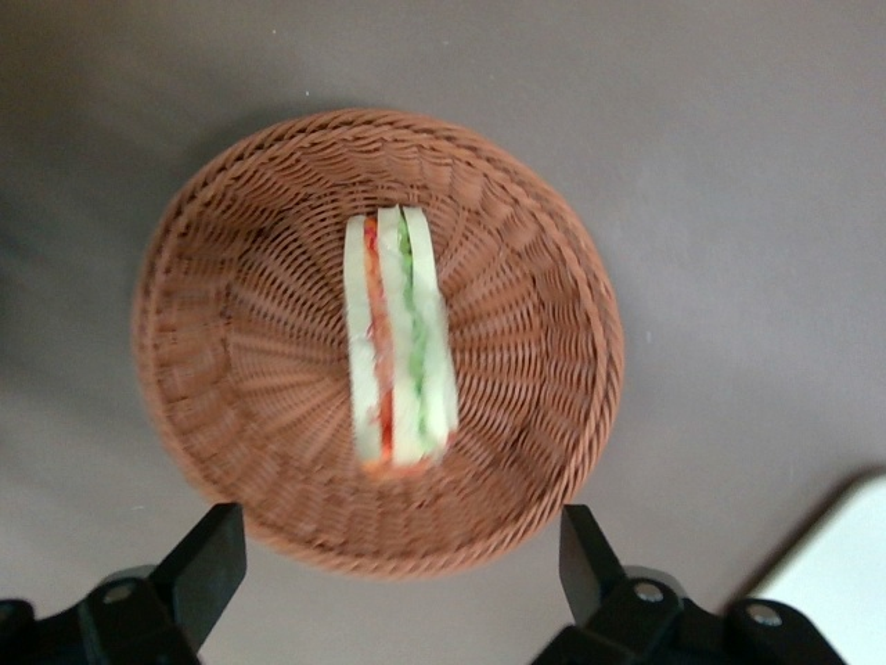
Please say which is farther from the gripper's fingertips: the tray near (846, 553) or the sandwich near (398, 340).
the tray

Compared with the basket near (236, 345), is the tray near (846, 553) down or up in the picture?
down

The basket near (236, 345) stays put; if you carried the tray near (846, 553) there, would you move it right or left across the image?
left

